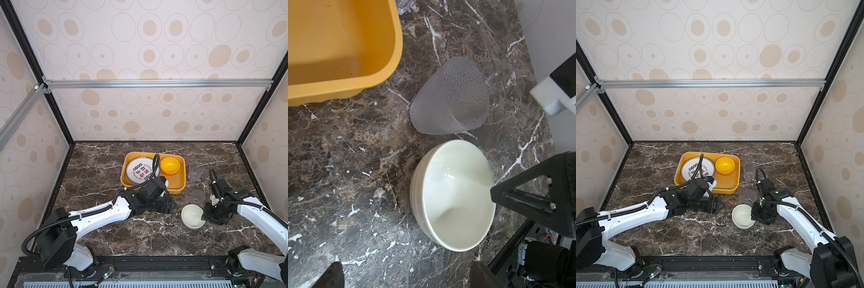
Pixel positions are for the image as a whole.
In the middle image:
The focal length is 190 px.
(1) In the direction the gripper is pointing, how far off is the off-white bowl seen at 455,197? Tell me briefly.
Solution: Around 16 cm to go.
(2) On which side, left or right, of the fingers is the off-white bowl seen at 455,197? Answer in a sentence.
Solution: I'd say right.
